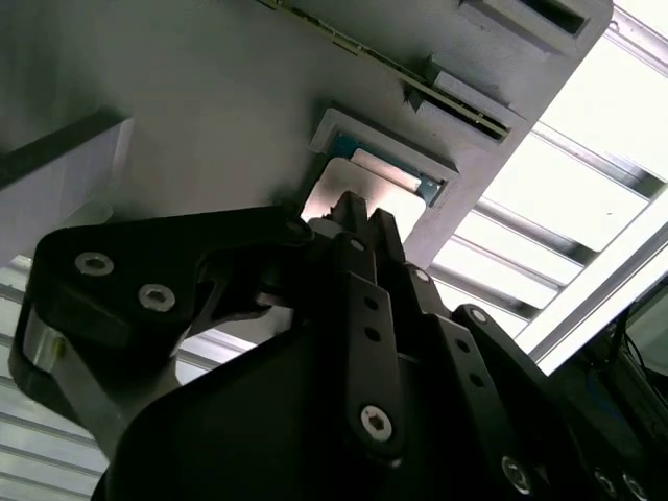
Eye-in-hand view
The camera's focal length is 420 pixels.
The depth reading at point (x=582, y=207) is 18.3 centimetres.
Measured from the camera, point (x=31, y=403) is 27.3 centimetres away.
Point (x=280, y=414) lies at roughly 6.6 centimetres from the camera.
